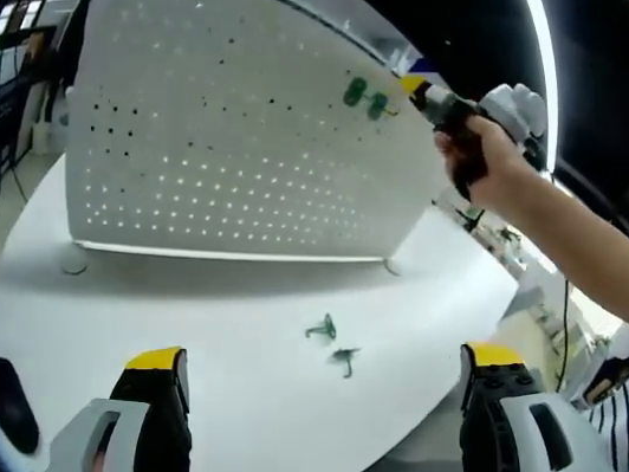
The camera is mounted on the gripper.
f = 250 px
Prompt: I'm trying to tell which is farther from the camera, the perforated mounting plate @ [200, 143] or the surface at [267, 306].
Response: the surface at [267, 306]

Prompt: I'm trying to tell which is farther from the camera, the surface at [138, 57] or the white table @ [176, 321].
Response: the white table @ [176, 321]

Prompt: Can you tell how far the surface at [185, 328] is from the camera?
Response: 26.7 centimetres

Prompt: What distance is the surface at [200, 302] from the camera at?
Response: 31.1 centimetres

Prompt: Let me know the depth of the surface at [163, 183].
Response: 27.2 centimetres

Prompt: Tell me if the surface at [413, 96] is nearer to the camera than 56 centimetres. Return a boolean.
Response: true

